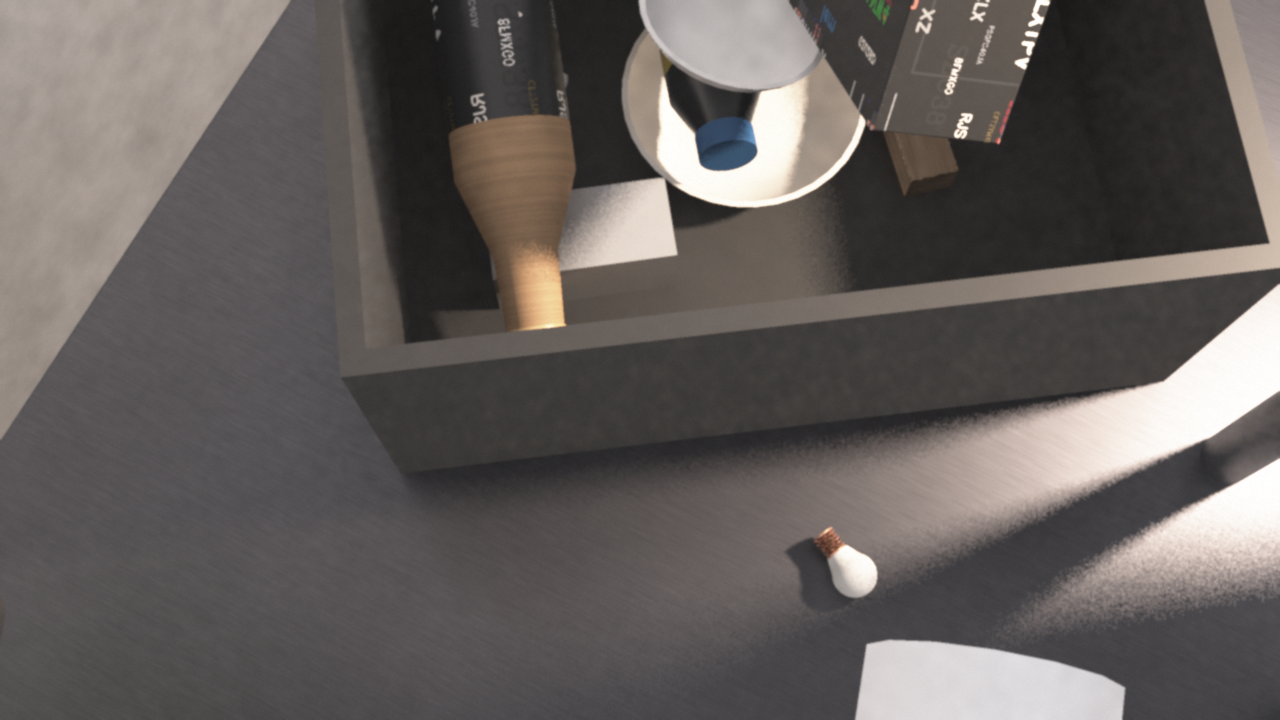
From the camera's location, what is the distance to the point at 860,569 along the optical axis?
0.740 m

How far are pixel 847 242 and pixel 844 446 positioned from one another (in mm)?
112

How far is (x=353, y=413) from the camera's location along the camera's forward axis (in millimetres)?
784

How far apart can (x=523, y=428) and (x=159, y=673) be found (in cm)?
21.8

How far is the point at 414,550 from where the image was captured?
763 mm

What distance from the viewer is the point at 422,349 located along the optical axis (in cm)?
61.6

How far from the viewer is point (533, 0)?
727mm

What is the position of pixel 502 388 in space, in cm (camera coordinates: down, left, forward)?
(1.2, 5.9, 65.5)

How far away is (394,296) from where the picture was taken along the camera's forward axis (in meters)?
0.744

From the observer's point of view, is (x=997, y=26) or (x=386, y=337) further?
(x=386, y=337)

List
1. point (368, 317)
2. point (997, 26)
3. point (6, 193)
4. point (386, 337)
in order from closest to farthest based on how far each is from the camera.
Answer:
point (997, 26)
point (368, 317)
point (386, 337)
point (6, 193)

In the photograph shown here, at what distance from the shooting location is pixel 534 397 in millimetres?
674

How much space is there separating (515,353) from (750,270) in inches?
8.82

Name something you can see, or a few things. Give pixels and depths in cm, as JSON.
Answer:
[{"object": "bottle", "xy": [510, 143], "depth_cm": 71.6}]

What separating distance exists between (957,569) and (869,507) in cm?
5.3

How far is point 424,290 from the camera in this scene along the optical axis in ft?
2.628

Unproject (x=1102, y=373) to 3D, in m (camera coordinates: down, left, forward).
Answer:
(0.007, -0.232, 0.760)

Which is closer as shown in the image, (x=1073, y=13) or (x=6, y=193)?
(x=1073, y=13)
